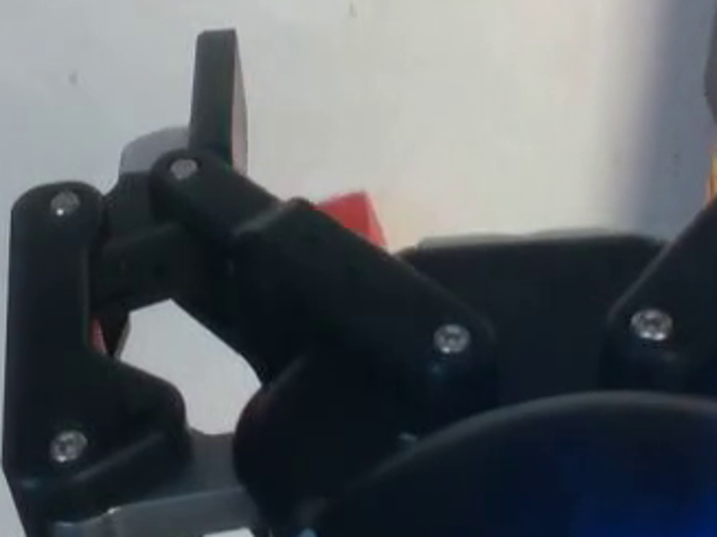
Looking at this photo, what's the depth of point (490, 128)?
roughly 21.8 inches
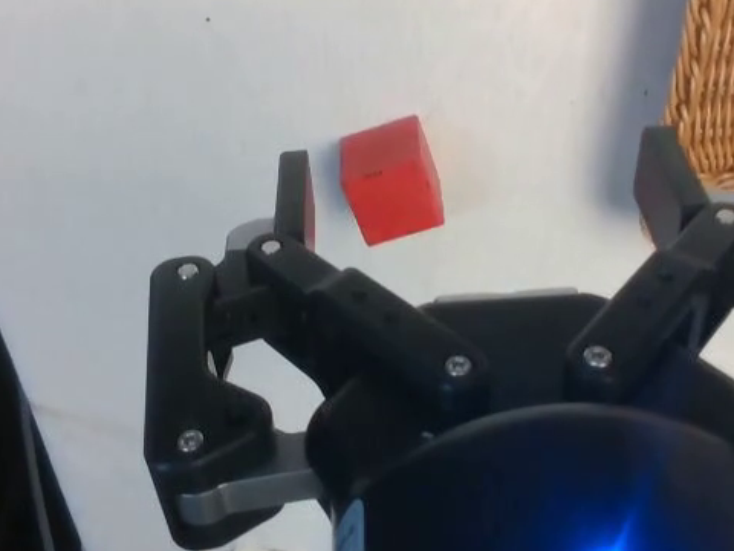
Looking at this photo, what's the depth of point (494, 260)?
roughly 24.5 inches
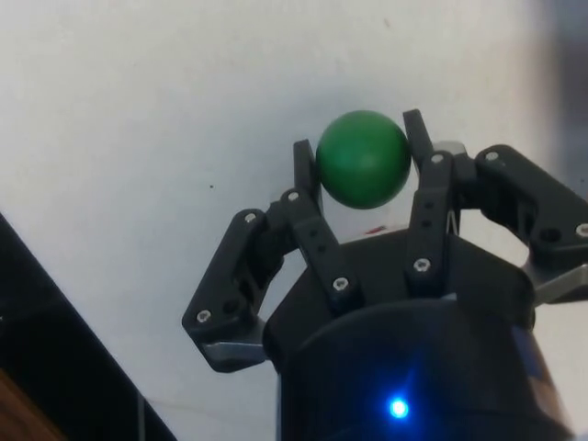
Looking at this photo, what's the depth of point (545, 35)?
roughly 12.4 inches
